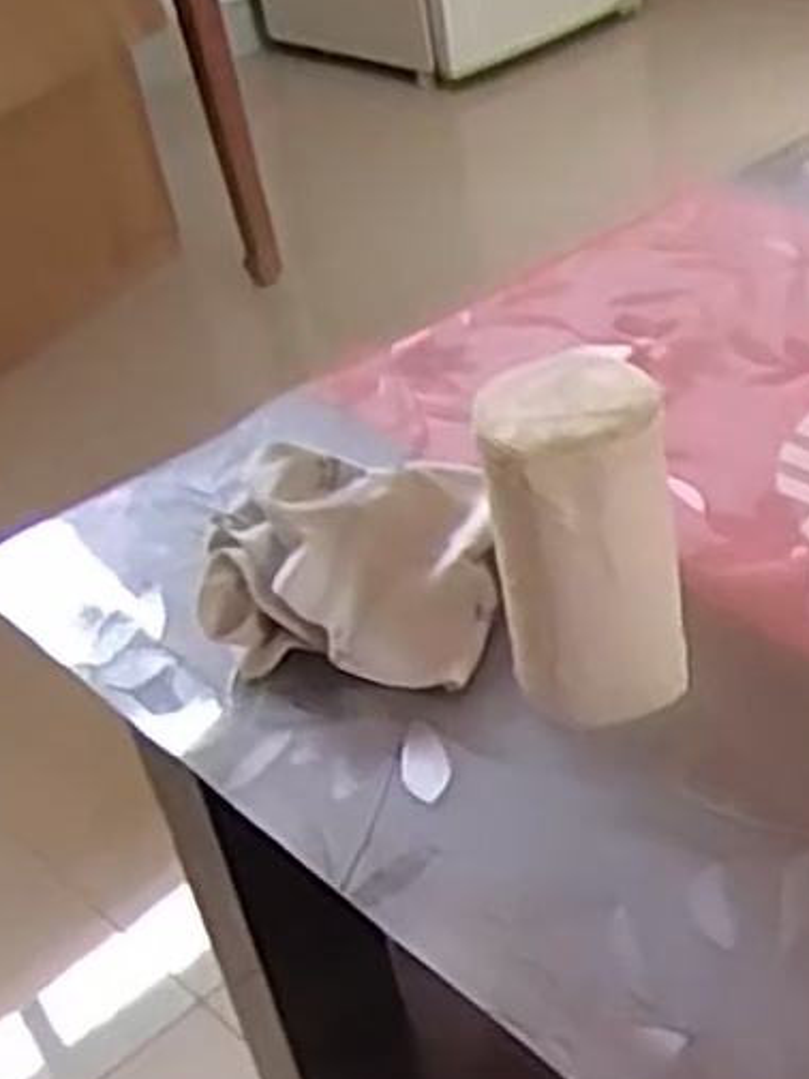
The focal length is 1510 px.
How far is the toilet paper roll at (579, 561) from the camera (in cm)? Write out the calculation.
Endpoints: (556, 354), (623, 724)
Physical size ≈ 14.0 cm
Apparent size = √((623 − 556)² + (724 − 354)²) = 376 px
Distance = focal length × physical size / apparent size = 1510 × 14.0 / 376 = 56.2 cm
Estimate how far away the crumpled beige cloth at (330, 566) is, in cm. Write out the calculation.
Endpoints: (198, 587), (499, 585)
Physical size ≈ 12.7 cm
Apparent size = √((499 − 198)² + (587 − 585)²) = 301 px
Distance = focal length × physical size / apparent size = 1510 × 12.7 / 301 = 63.7 cm
